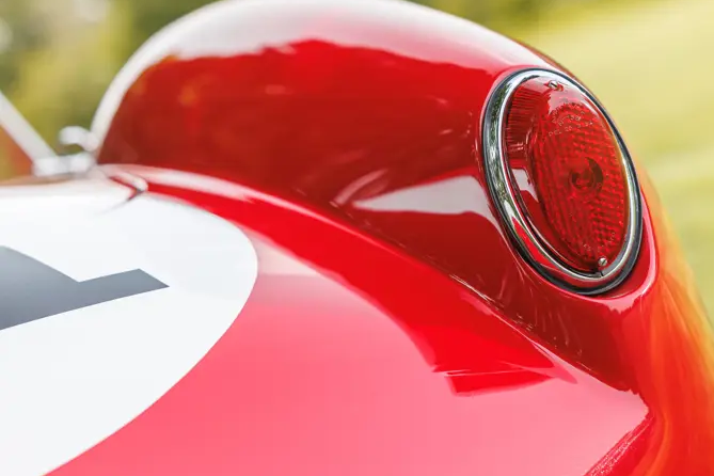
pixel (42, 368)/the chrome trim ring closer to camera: pixel (42, 368)
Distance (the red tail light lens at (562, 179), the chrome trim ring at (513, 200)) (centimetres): 2.5
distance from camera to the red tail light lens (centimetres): 63.0
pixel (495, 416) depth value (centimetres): 55.2
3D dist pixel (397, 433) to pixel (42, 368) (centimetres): 14.3
